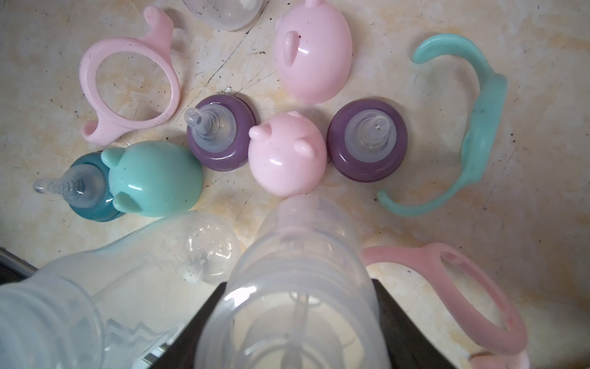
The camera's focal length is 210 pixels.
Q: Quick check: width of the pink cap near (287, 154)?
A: Around 6.0 cm
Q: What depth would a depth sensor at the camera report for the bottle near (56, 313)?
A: Around 7.2 cm
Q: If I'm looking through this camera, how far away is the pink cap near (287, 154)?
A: Around 14.6 cm
